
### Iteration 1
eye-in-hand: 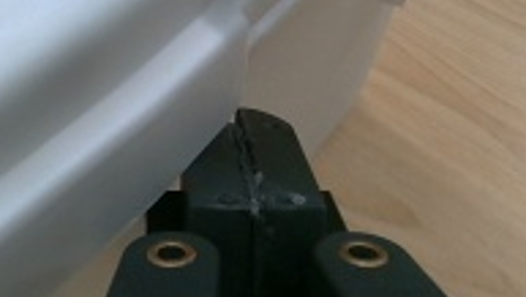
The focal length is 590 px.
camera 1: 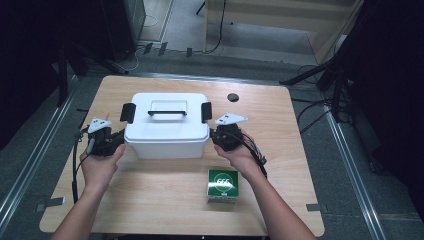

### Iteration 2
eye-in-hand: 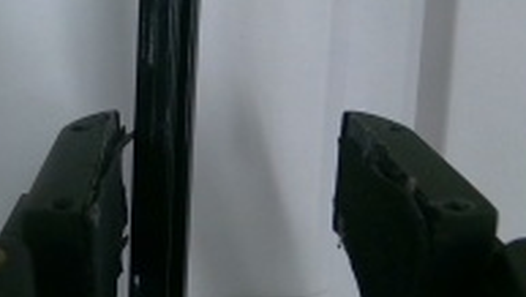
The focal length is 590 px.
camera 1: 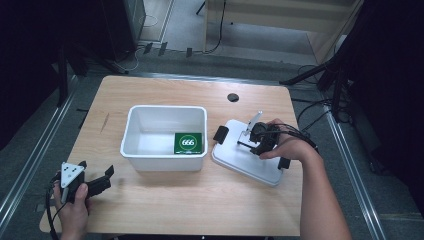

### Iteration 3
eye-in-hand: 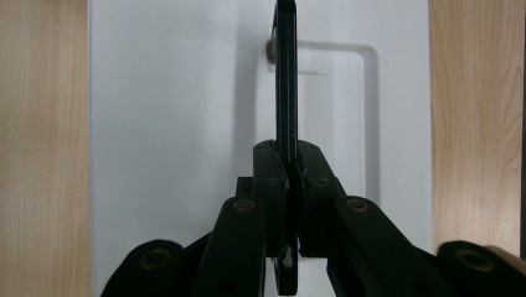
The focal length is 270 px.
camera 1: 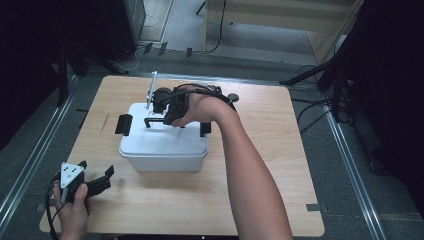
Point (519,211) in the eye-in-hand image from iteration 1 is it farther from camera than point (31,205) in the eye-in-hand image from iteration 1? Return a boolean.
True
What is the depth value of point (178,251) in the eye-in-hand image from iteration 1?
7.4 centimetres
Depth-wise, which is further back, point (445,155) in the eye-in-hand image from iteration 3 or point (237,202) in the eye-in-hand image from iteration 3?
Point (445,155) in the eye-in-hand image from iteration 3
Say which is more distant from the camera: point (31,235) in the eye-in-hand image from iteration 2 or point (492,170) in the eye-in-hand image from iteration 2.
Point (492,170) in the eye-in-hand image from iteration 2
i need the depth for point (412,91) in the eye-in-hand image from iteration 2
16.7 centimetres
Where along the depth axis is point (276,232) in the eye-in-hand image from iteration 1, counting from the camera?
8.0 centimetres
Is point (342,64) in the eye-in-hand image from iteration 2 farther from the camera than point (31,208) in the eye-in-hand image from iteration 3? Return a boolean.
False
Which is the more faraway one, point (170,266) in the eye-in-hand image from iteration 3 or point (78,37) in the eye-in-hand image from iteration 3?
Point (78,37) in the eye-in-hand image from iteration 3
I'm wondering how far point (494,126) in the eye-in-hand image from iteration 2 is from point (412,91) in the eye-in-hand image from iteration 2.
2.3 centimetres
